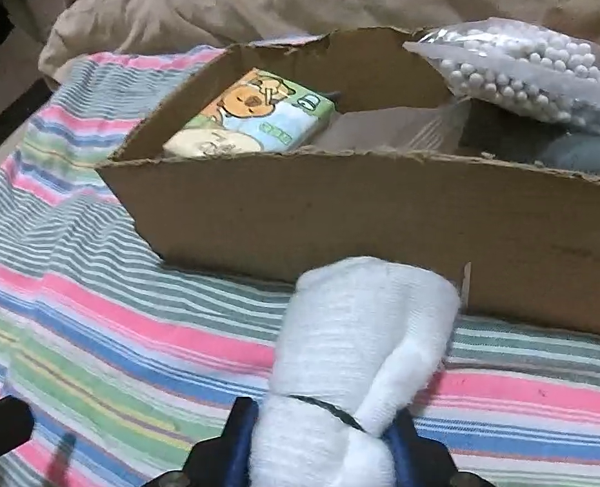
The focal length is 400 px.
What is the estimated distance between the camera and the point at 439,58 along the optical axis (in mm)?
120

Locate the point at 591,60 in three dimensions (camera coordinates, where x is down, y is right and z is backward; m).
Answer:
(-0.067, 0.096, -0.098)

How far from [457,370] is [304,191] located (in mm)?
79

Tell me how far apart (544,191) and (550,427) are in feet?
0.263

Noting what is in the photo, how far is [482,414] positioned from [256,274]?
103 millimetres

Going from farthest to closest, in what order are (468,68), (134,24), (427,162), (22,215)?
(134,24), (22,215), (468,68), (427,162)

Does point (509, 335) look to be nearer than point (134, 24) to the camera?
Yes

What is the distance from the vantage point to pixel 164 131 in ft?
0.590

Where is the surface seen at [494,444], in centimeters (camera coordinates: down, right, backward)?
(6.3, 6.3, -10.5)

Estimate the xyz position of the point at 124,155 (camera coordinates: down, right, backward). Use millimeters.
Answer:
(-40, -75, -159)

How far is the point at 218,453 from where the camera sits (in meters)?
0.085

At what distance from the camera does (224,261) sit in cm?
16.6

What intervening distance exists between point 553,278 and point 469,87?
0.068m

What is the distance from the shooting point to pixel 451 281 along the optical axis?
122mm

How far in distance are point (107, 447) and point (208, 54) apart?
1.094 ft

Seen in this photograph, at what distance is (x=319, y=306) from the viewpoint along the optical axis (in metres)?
0.115

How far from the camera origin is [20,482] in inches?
4.96

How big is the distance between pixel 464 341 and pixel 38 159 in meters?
0.390

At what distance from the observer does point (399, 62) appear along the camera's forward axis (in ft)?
0.624

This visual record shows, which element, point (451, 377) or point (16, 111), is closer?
point (451, 377)

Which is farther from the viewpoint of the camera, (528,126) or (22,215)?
(22,215)

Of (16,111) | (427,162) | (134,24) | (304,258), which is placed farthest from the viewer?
(16,111)

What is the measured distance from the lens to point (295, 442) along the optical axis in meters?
0.089
